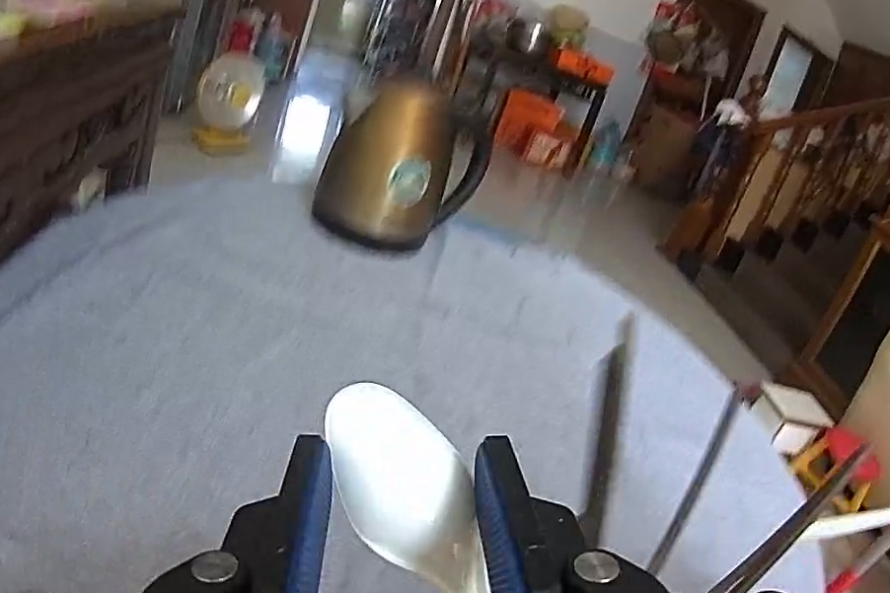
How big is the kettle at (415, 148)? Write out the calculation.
Physical span ~ 20.7 cm
Opposite edges: (355, 242), (449, 97)
Span in the image = sqrt((449 - 355)**2 + (242 - 97)**2) = 173 px
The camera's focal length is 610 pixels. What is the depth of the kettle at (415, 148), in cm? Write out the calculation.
Distance = focal length * physical span / span in the image = 610 * 20.7 / 173 = 73.0 cm
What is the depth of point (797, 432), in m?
1.631
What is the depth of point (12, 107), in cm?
41.6
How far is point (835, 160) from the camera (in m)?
2.915
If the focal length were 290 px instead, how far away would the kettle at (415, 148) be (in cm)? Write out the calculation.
Distance = focal length * physical span / span in the image = 290 * 20.7 / 173 = 34.7 cm
